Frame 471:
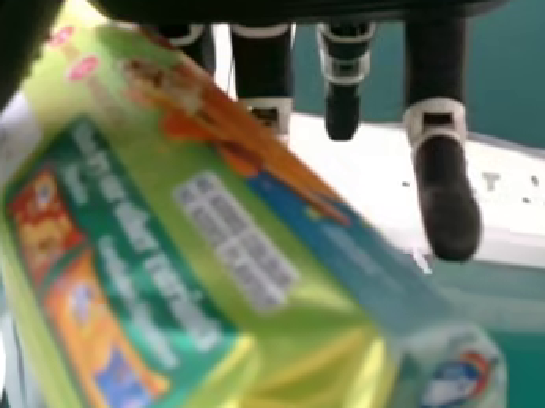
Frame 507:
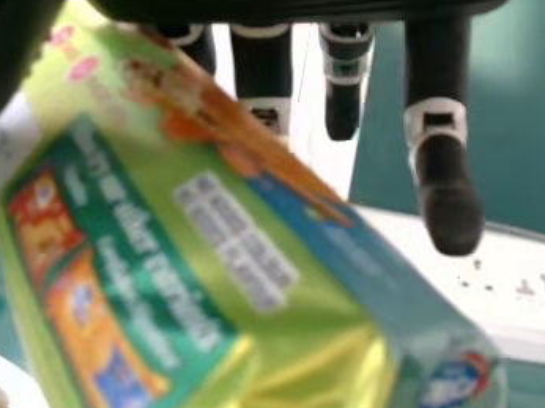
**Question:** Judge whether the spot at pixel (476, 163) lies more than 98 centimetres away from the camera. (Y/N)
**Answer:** N

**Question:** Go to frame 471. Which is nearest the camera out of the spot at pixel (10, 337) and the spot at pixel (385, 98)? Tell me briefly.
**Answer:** It's the spot at pixel (10, 337).

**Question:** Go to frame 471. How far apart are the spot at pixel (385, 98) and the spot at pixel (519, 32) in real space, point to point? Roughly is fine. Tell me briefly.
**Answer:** Best guess: 15 centimetres.

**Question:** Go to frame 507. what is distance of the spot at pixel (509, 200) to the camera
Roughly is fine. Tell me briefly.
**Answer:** The camera is 55 centimetres from the spot at pixel (509, 200).

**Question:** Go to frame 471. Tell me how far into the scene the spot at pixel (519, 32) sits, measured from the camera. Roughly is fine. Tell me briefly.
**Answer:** 52 centimetres or so.

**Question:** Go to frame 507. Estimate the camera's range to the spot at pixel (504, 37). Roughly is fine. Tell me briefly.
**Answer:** Depth: 53 centimetres.

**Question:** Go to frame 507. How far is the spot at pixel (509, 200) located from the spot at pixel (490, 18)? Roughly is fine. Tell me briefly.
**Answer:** ~18 centimetres

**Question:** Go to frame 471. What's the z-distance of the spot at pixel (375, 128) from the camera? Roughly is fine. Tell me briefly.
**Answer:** About 54 centimetres from the camera.

